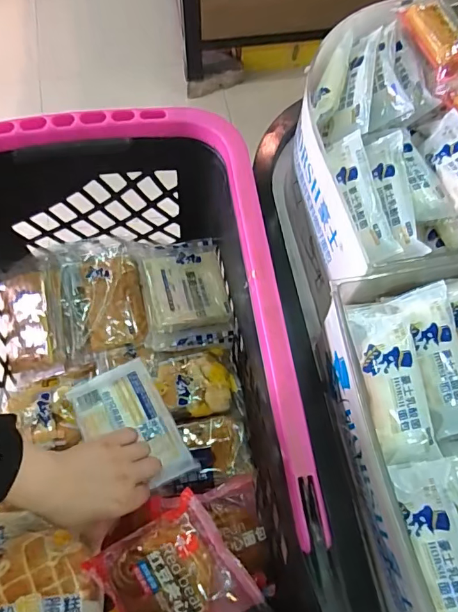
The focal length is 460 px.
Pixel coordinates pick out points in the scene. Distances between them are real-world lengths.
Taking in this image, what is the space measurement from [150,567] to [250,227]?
0.33 meters

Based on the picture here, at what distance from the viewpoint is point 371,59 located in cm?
45.0

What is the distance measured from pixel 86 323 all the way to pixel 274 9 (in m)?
1.18

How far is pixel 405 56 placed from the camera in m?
0.46

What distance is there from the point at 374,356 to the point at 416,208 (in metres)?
0.15

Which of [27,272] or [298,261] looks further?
[27,272]

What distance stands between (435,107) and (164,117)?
10.84 inches

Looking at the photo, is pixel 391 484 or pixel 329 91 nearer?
pixel 391 484

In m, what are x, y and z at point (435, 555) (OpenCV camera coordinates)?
(0.139, 0.168, 0.304)

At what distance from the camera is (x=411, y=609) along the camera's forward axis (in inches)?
13.02

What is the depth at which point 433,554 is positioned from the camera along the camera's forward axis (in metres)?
0.30

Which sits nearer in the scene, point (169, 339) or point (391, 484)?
point (391, 484)

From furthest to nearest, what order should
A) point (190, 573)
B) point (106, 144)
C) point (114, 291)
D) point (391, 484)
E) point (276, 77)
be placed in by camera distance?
point (276, 77) → point (114, 291) → point (106, 144) → point (190, 573) → point (391, 484)

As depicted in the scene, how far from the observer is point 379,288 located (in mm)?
407

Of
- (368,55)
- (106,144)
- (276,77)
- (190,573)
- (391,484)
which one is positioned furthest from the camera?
(276,77)

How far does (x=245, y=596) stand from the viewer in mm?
417

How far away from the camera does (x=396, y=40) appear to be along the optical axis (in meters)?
0.47

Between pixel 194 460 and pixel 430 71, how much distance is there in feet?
1.56

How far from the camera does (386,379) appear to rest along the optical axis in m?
0.34

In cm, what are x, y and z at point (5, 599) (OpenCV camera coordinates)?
(-21.4, 28.0, 43.1)

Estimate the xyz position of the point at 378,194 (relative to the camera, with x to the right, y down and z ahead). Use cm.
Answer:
(13.0, -9.7, 39.8)

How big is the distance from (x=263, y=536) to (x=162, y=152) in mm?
437

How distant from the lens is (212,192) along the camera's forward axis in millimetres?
593
